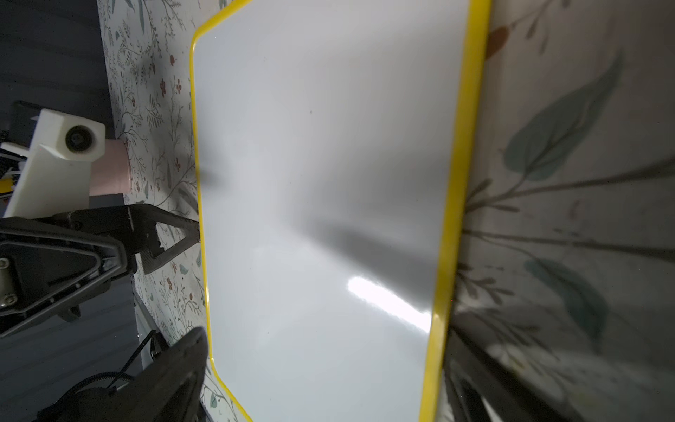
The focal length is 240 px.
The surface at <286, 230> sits 0.15 m from the camera.
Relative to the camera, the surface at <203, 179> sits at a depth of 0.22 m.
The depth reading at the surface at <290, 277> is 0.15 m.
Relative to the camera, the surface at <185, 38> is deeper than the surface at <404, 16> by 0.12 m.
